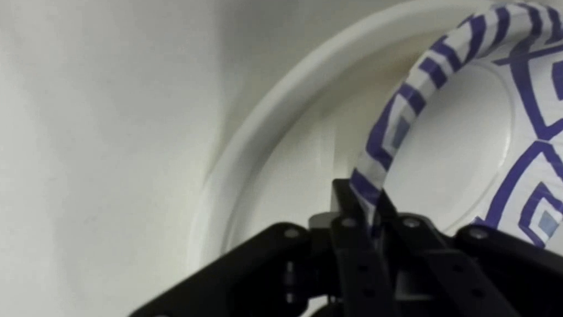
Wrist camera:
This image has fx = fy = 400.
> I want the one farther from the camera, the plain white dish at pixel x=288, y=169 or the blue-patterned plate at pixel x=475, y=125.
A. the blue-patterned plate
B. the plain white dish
A
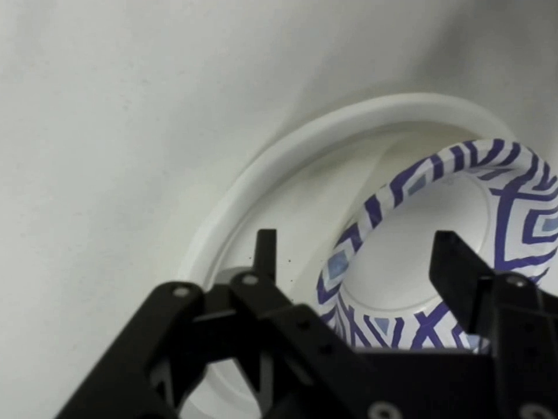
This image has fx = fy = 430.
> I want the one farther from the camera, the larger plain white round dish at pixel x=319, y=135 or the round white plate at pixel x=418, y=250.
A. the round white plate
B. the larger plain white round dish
A
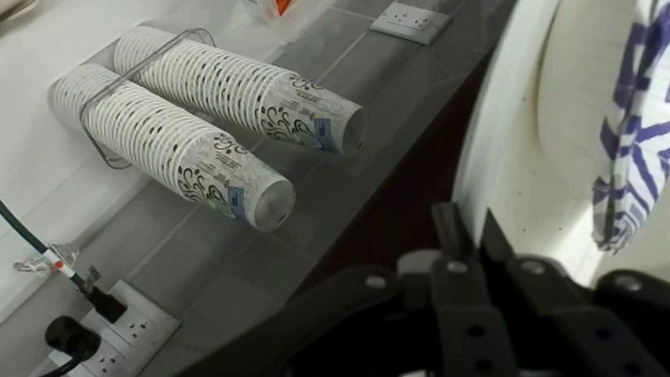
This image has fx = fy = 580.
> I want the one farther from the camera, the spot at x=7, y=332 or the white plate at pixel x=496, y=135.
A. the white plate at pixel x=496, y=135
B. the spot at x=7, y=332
B
